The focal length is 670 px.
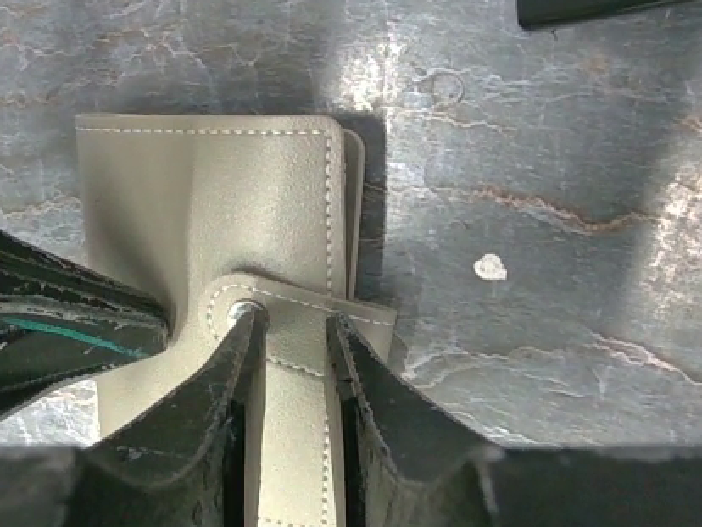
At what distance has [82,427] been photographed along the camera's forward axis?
0.693 ft

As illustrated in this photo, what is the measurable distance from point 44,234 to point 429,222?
0.392 feet

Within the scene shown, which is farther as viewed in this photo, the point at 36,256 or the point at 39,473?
the point at 36,256

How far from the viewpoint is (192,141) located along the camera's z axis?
151mm

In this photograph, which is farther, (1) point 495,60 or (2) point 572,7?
(1) point 495,60

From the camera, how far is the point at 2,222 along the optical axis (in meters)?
0.202

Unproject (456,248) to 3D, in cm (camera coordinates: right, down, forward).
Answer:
(2.4, -0.4, 15.5)

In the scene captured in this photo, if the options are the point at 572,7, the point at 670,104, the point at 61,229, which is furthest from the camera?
the point at 61,229

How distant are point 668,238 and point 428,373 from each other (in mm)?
61

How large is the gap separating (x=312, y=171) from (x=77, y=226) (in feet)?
0.287

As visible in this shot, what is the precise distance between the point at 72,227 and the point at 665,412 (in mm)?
163

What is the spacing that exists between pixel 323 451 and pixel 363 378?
70mm

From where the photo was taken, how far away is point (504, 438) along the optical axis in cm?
16.2

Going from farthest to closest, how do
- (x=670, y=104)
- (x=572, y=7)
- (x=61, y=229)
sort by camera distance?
(x=61, y=229), (x=670, y=104), (x=572, y=7)

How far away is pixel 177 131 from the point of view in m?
0.152

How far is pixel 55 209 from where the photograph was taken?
19.3 centimetres

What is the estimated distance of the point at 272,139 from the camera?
0.477 ft

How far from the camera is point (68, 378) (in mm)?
156

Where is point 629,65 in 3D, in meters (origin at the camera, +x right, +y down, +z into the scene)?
(0.055, -0.039, 0.134)

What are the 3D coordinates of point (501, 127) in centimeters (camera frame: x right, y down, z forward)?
(3.2, -2.9, 14.5)

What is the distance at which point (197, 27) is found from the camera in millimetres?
163

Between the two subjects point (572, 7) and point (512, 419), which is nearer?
point (572, 7)

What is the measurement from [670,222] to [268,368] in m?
0.094
